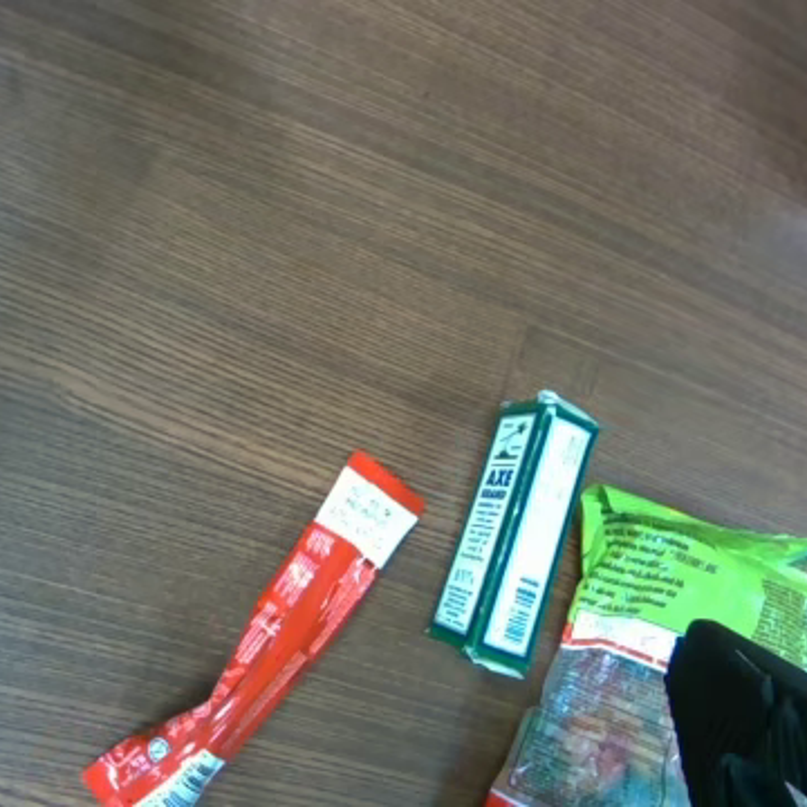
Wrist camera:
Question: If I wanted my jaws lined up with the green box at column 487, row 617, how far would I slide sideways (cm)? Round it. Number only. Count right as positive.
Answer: +6

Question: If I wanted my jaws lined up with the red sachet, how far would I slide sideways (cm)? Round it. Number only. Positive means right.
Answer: -5

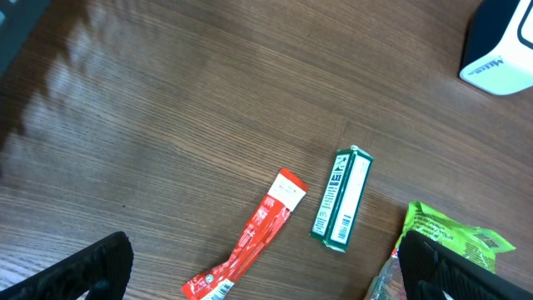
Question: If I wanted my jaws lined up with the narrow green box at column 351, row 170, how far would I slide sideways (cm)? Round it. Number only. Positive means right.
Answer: +8

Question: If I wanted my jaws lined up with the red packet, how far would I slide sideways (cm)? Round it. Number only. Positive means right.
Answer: -5

